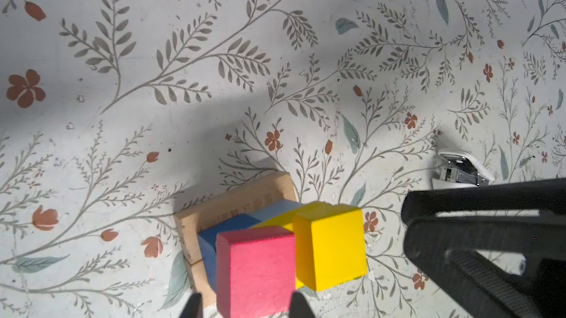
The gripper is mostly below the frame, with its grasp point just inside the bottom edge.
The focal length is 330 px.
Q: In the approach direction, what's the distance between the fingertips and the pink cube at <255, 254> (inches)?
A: 1.3
